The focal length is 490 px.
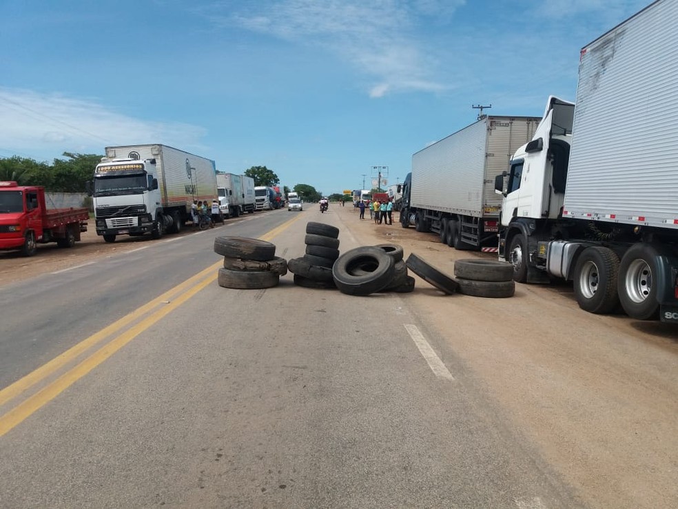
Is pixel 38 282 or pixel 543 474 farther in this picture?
pixel 38 282

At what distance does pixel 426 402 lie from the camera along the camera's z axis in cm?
418

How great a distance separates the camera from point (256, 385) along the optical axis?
4.51 metres

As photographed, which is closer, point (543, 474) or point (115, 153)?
point (543, 474)

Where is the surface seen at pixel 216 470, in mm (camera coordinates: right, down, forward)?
(-790, 1390, 3139)

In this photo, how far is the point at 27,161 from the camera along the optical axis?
2425 inches

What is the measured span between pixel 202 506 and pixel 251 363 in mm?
2353

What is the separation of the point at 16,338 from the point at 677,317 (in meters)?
8.49

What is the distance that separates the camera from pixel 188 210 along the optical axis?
3053 cm

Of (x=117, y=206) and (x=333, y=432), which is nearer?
(x=333, y=432)

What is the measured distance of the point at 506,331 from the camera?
6660 millimetres

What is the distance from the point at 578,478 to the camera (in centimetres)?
308

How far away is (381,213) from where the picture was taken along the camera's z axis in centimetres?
3844

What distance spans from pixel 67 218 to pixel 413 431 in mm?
19189

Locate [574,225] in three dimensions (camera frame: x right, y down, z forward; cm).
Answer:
(497, -62, 1023)

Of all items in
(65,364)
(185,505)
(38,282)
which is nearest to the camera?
(185,505)

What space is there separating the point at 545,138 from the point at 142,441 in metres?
9.79

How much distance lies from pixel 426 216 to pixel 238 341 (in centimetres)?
2090

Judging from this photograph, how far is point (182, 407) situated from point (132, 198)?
19612 millimetres

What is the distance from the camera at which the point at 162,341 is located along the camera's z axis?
5848 mm

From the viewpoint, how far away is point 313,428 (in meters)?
3.70

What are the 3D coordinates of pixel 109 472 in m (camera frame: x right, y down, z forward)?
(-1.46, 1.39, 3.11)

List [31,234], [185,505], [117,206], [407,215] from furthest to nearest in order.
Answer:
[407,215] → [117,206] → [31,234] → [185,505]
